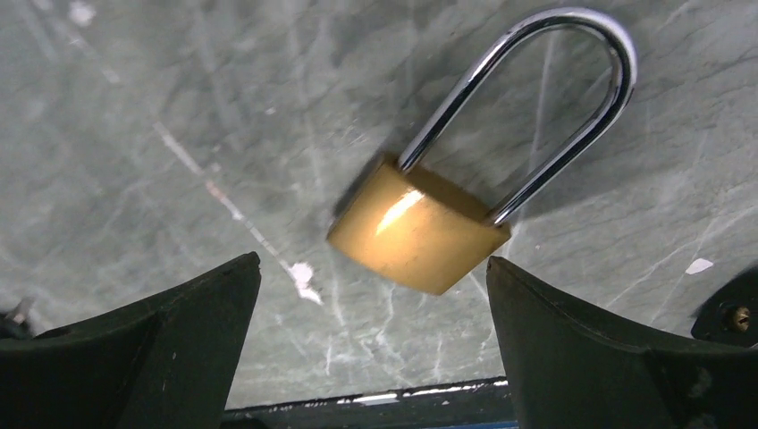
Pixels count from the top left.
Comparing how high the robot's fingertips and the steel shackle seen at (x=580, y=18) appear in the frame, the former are lower.
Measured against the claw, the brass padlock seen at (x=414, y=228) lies right.
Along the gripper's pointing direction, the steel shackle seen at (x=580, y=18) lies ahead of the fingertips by 0.03 meters.
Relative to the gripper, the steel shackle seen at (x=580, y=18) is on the right.
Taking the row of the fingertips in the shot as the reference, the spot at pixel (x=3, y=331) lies below it.
